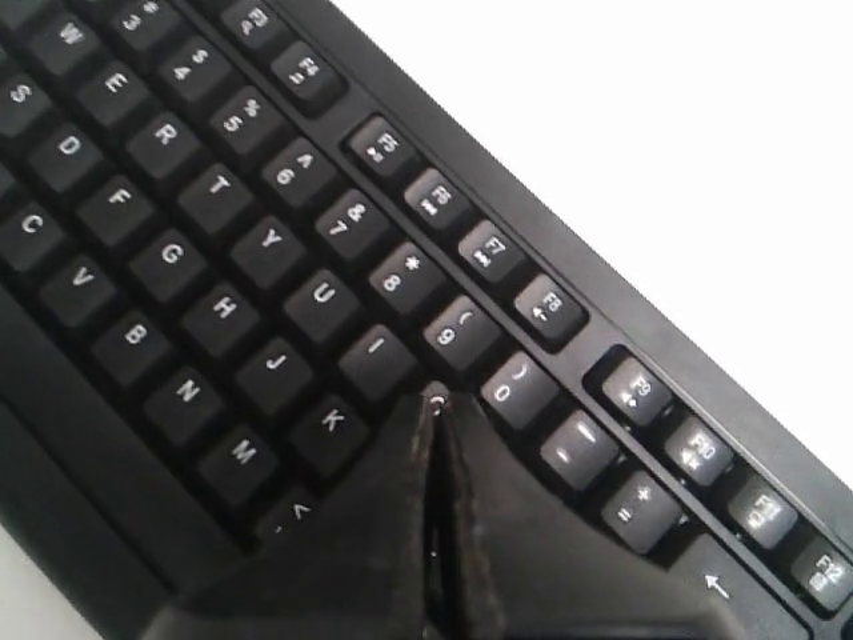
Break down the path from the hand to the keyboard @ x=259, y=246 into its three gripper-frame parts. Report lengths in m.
left: 0.041, up: 0.028, forward: 0.054

